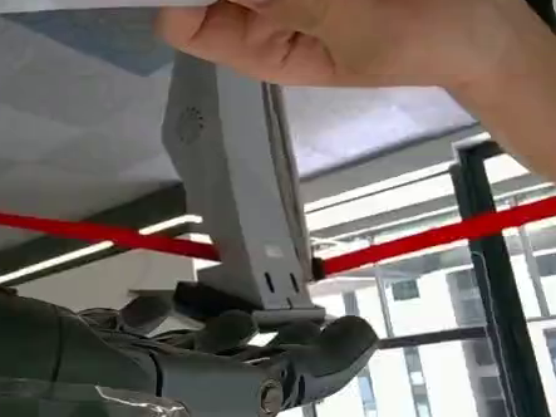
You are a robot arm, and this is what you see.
estimated 3D distance, point <427, 132> to point <488, 189>: 1.9 feet
point <378, 106> distance from lens: 9.4 feet
depth difference (point <488, 189> farther than point <201, 122>): 7.2 feet
point <427, 132> depth estimate: 11.1 feet
point <201, 122> / point <83, 268> distance: 9.4 feet
